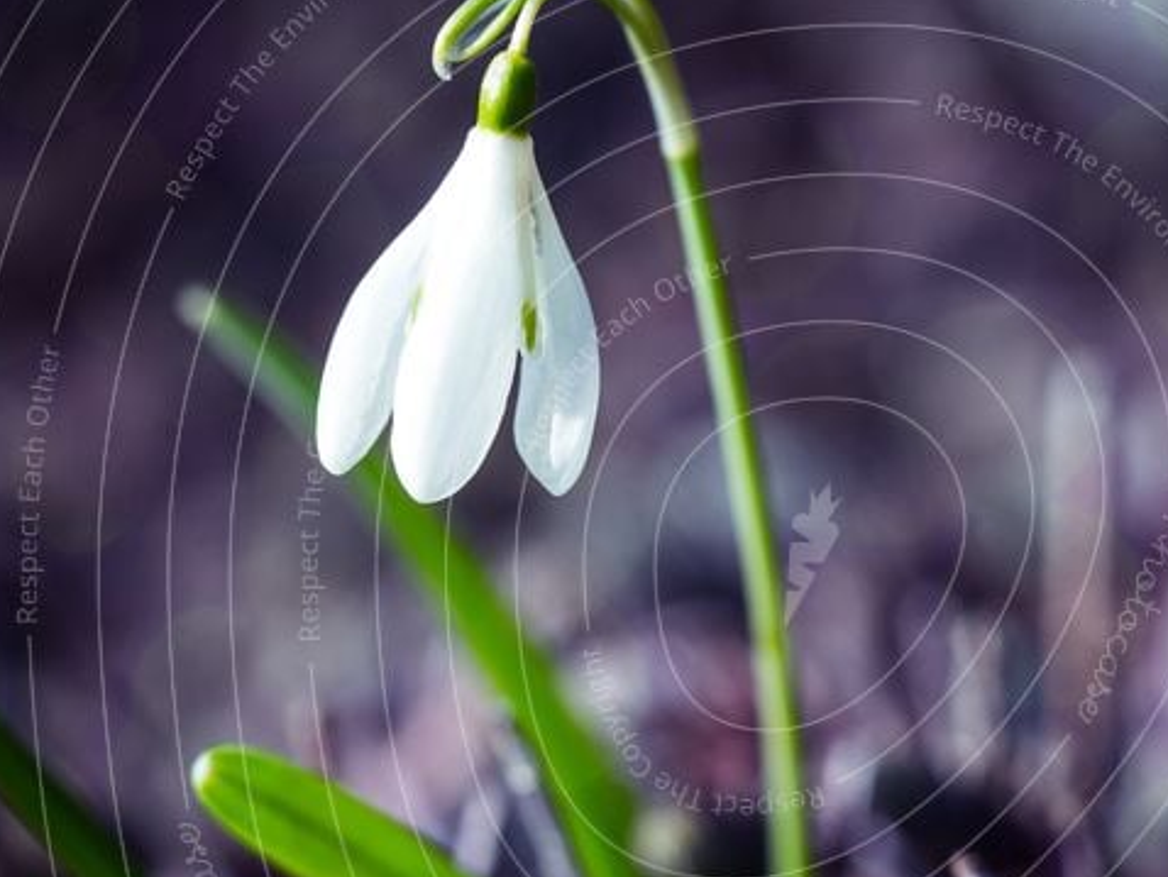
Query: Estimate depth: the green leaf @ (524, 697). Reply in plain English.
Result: It's 19.6 cm away.
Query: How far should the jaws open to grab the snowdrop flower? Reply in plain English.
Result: Something like 1.6 cm.
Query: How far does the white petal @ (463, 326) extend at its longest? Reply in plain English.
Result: Around 2.3 cm long.
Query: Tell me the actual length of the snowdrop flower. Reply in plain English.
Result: 2.8 cm or so.
